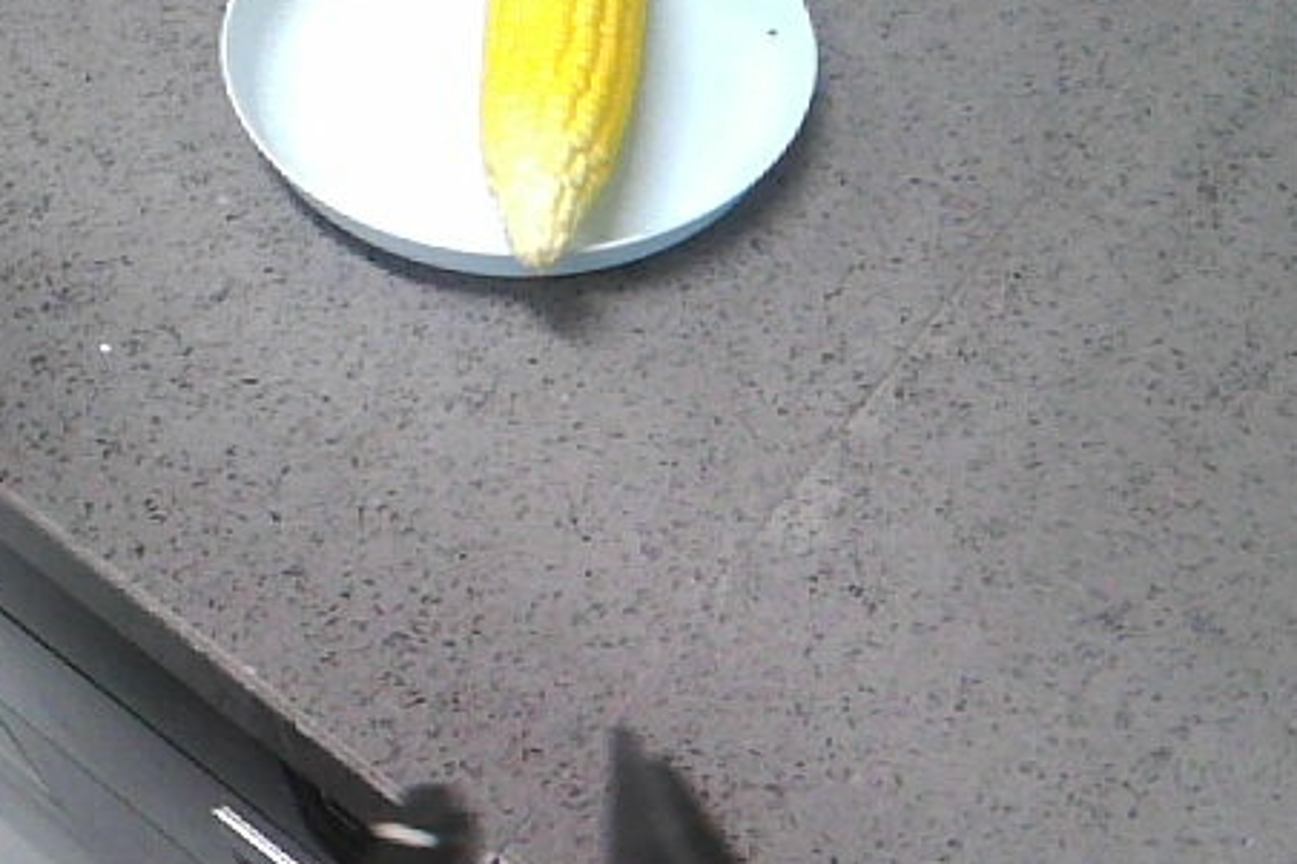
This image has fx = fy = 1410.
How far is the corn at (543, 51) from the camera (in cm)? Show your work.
Actual span: about 4.4 cm
Edge pixels: (486, 45), (638, 61)
Span in pixels = sqrt((638 - 486)^2 + (61 - 45)^2) = 153 px
Depth = focal length * actual span / span in pixels = 1410 * 4.4 / 153 = 40.5 cm
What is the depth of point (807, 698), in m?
0.343
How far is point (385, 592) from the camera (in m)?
0.355
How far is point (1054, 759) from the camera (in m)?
0.336
